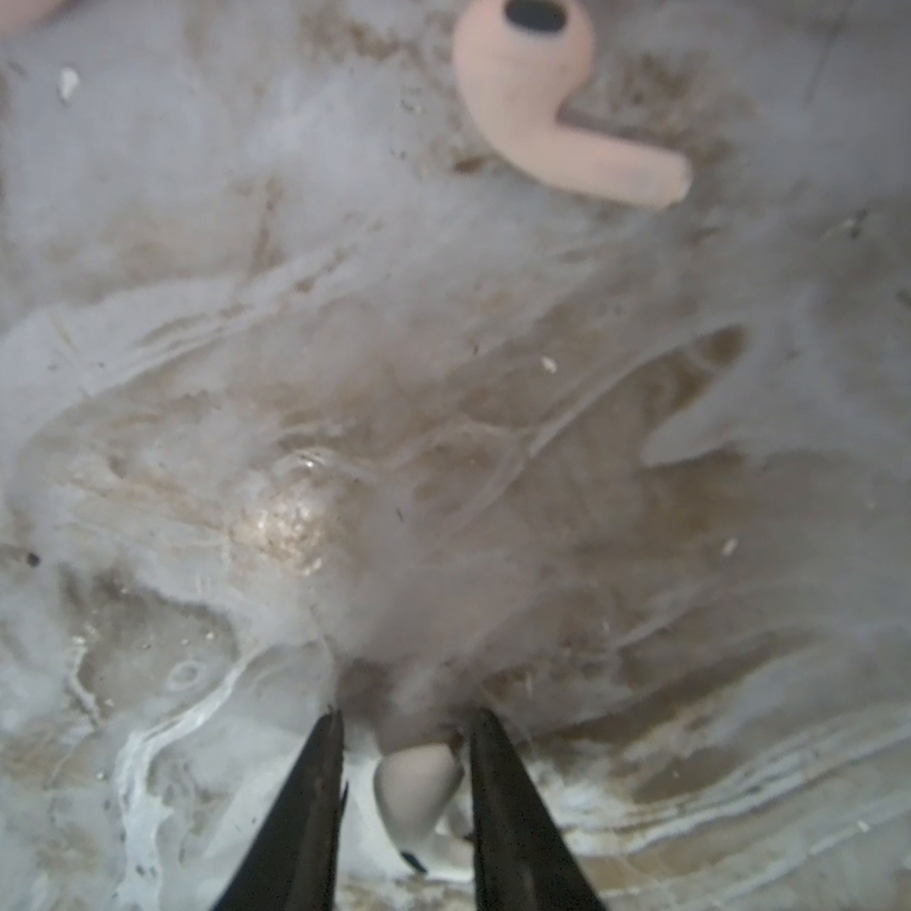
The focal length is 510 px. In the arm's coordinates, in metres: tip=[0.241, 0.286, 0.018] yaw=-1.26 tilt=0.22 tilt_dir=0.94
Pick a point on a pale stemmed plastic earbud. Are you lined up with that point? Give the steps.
Pale stemmed plastic earbud: pixel (522, 42)
Where the gripper would land: (404, 727)
Offset right in the image ~ 0.014 m
Offset up in the image ~ 0.097 m
Image right, in the arm's axes = (cos(yaw), sin(yaw)) = (cos(-1.26), sin(-1.26)) = (0.306, -0.952)
Image up, in the arm's axes = (-sin(yaw), cos(yaw)) = (0.952, 0.306)
Move = offset right * image right + offset up * image up = 0.014 * (0.306, -0.952) + 0.097 * (0.952, 0.306) = (0.097, 0.016) m
Goal = tip + move = (0.241, 0.286) + (0.097, 0.016) = (0.338, 0.302) m
Length of the move = sqrt(0.097**2 + 0.016**2) = 0.098 m
Lined up (within 0.02 m)? 0.098 >= 0.02, so no
